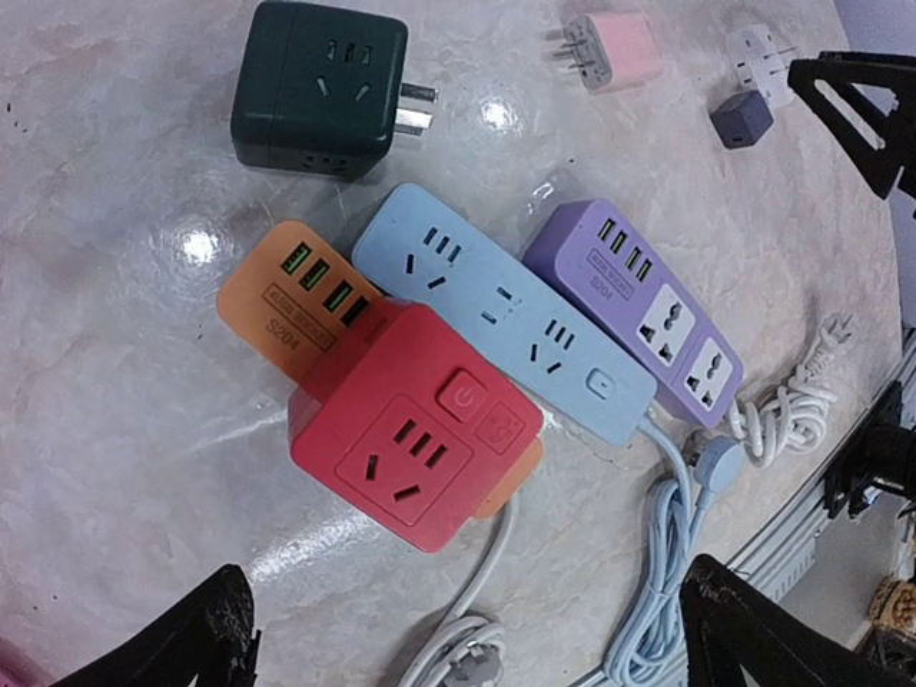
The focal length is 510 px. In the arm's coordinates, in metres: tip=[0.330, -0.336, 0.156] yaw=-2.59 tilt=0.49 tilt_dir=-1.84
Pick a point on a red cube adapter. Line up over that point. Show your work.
Red cube adapter: at (408, 425)
Where the gripper would land: (396, 495)
Error right in the image ≈ 0.005 m
Error up in the image ≈ 0.021 m
Image right, in the arm's axes = (cos(yaw), sin(yaw)) = (cos(-2.59), sin(-2.59)) = (-0.852, -0.524)
Image up, in the arm's axes = (-sin(yaw), cos(yaw)) = (0.524, -0.852)
Move = error right × image right + error up × image up = 0.005 × (-0.852, -0.524) + 0.021 × (0.524, -0.852) = (0.007, -0.021) m
New position = tip + move = (0.330, -0.336) + (0.007, -0.021) = (0.337, -0.357) m
Length of the move = √(0.007² + (-0.021)²) = 0.022 m
Lined up already (within 0.02 m)? 0.022 ≥ 0.02, so no
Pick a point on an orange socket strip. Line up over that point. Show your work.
Orange socket strip: at (294, 296)
Where the gripper would land: (396, 495)
Error right in the image ≈ -0.023 m
Error up in the image ≈ 0.058 m
Image right, in the arm's axes = (cos(yaw), sin(yaw)) = (cos(-2.59), sin(-2.59)) = (-0.852, -0.524)
Image up, in the arm's axes = (-sin(yaw), cos(yaw)) = (0.524, -0.852)
Move = error right × image right + error up × image up = -0.023 × (-0.852, -0.524) + 0.058 × (0.524, -0.852) = (0.050, -0.037) m
New position = tip + move = (0.330, -0.336) + (0.050, -0.037) = (0.380, -0.373) m
Length of the move = √(0.050² + (-0.037)²) = 0.062 m
Lined up already (within 0.02 m)? 0.062 ≥ 0.02, so no
